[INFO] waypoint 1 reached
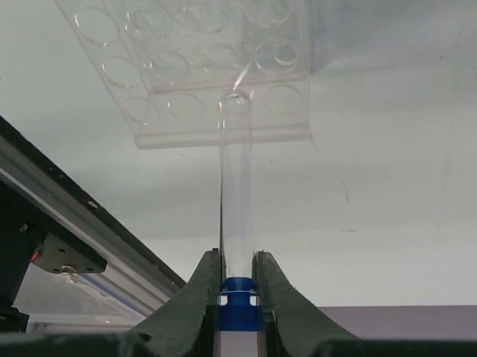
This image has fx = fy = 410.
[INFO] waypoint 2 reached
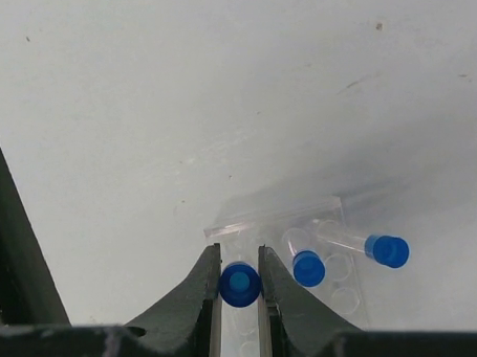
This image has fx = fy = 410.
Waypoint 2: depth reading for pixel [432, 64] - 24.5 centimetres
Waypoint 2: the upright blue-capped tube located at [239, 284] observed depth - 12.7 centimetres
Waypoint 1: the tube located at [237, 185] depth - 14.4 centimetres
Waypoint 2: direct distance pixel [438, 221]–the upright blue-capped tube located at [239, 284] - 16.9 centimetres
